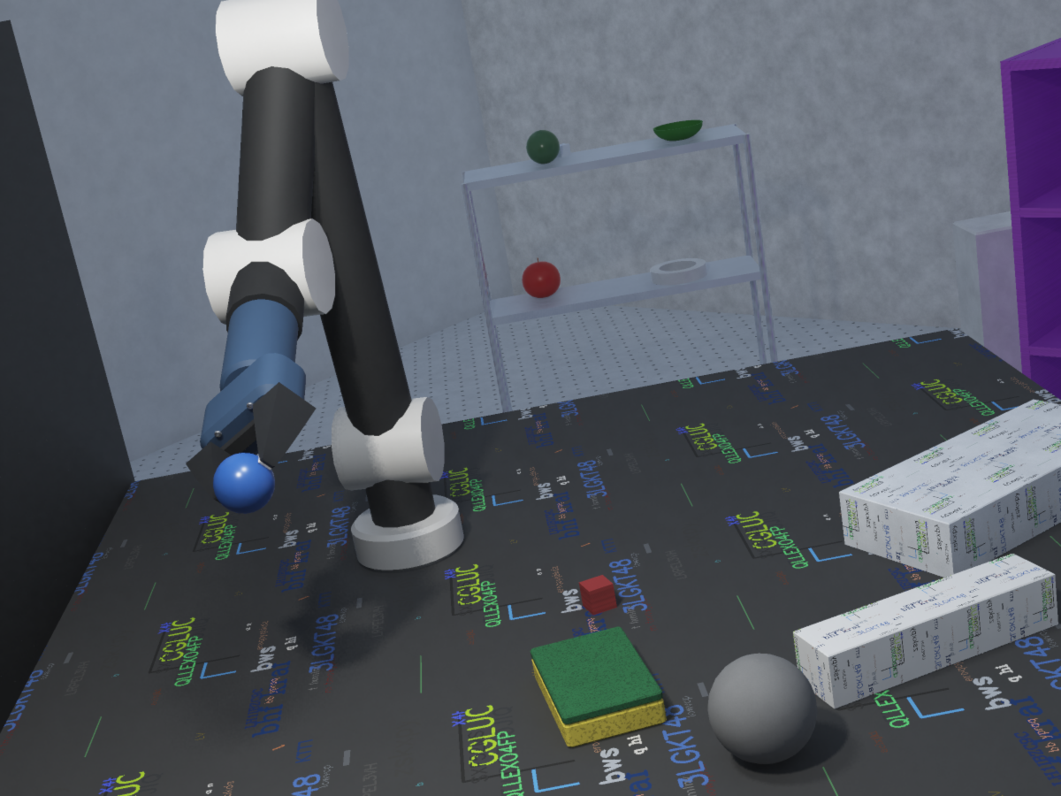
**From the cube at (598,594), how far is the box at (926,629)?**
270 mm

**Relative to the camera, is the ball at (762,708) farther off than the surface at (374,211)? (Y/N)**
N

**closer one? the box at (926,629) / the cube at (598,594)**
The box

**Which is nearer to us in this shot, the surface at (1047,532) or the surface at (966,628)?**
The surface at (966,628)

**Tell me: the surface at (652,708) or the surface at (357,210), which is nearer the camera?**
The surface at (652,708)

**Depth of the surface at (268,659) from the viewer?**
1160 mm

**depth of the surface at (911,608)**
978 mm

